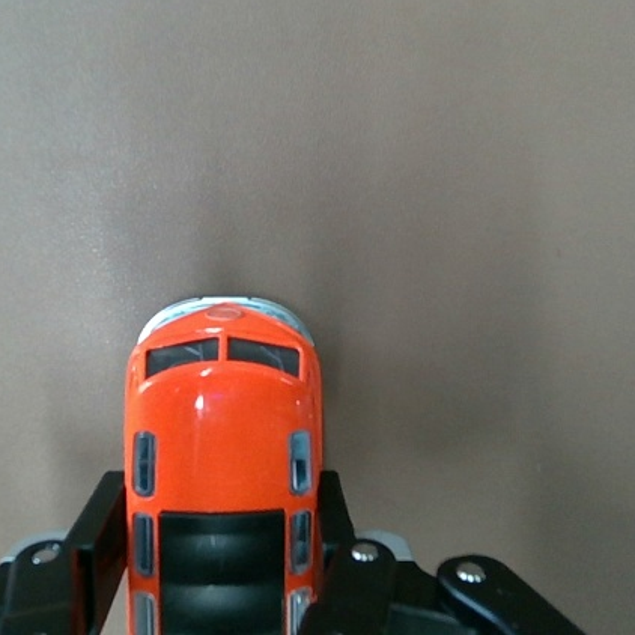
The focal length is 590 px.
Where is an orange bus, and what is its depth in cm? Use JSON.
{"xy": [223, 394], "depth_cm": 13.2}
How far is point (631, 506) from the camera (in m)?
0.183
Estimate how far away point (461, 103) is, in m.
0.177
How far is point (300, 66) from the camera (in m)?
0.175
